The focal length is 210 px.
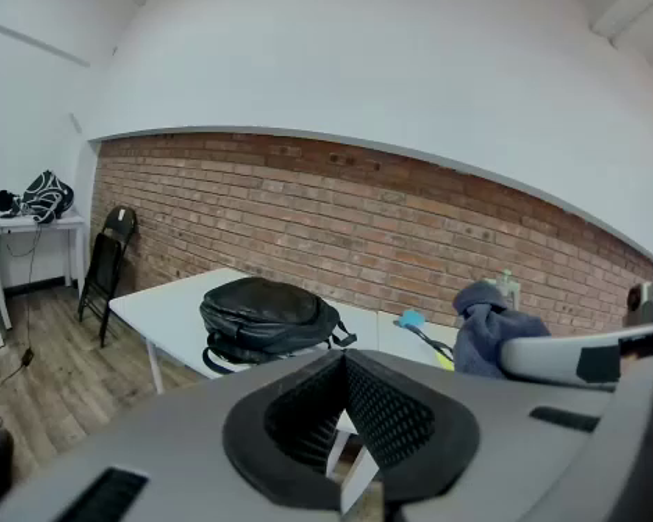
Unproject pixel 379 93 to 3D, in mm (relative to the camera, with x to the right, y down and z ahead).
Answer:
(198, -642, 648)

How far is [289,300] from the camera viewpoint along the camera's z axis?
23.37 inches

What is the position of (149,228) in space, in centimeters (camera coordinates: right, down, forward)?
(-119.9, -20.6, 117.8)

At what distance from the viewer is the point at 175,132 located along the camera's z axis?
3.183ft

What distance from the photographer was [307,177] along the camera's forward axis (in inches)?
35.61

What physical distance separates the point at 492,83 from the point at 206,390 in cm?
113.1

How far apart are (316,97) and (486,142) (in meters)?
0.69

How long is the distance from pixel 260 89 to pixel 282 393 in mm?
1089

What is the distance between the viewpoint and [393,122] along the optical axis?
659 mm

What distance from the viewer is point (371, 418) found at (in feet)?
0.27

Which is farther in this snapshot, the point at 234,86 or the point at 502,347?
the point at 234,86

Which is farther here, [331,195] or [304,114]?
[331,195]

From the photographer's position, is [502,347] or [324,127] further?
[324,127]

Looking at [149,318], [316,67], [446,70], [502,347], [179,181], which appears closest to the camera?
[502,347]

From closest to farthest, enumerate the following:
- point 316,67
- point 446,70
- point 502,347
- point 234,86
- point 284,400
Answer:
point 284,400, point 502,347, point 446,70, point 316,67, point 234,86

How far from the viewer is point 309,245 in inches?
37.25

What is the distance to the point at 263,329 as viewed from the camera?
45.3cm

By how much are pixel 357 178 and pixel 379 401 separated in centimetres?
89.3

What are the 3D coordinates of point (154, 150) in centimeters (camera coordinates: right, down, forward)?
(-117.9, -73.1, 109.8)

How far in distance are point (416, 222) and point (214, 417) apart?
2.973ft

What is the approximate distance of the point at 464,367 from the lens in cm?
12.7

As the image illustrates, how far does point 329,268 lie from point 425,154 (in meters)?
0.62

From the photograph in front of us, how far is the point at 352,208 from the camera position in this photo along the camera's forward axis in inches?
34.74
